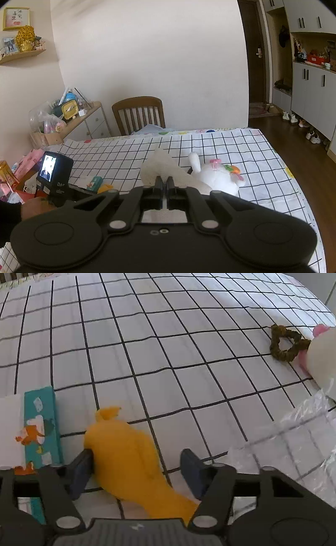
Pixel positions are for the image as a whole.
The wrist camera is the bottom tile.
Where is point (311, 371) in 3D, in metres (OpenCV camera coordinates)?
(0.171, -0.041, 0.234)

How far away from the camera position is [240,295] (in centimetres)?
33.5

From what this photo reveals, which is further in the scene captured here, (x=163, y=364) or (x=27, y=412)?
(x=163, y=364)

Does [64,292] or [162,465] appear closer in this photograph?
[162,465]

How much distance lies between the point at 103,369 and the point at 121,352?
3.0 cm

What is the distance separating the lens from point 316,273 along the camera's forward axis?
4.858 ft

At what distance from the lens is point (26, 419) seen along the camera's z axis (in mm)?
150

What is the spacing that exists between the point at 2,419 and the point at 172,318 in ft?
0.718

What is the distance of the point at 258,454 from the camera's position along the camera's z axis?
0.188 metres

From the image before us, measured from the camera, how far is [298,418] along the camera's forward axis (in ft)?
0.704

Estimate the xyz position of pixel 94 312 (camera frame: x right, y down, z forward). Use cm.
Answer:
(-8.9, -11.9, 25.8)

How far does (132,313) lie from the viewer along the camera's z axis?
10.47 inches

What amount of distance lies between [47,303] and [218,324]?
228mm

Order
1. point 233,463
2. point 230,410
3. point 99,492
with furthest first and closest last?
point 230,410
point 233,463
point 99,492

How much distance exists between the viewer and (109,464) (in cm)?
13.8

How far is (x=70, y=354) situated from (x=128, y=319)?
8.4 centimetres

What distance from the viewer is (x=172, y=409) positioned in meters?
0.200

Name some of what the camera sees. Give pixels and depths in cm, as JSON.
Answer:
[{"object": "yellow toy", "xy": [130, 458], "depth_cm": 13.8}, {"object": "table", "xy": [170, 321], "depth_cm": 26.6}]
